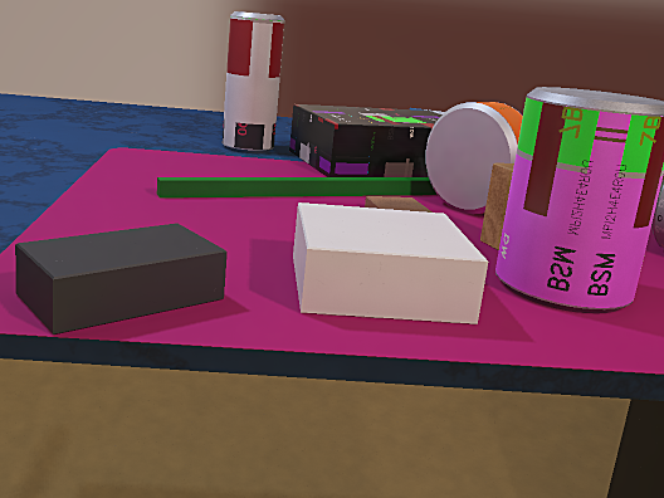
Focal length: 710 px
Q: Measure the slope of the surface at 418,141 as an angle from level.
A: about 90 deg
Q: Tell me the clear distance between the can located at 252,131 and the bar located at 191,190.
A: about 14.7 cm
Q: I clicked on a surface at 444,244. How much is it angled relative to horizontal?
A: about 0 deg
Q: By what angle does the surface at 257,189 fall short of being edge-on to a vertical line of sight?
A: about 0 deg
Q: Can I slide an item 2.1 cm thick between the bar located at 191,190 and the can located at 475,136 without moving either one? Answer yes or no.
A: no
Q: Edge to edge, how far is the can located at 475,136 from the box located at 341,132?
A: about 5.3 cm
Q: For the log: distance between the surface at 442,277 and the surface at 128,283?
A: about 14.5 cm
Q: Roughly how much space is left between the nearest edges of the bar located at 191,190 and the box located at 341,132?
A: about 3.8 cm
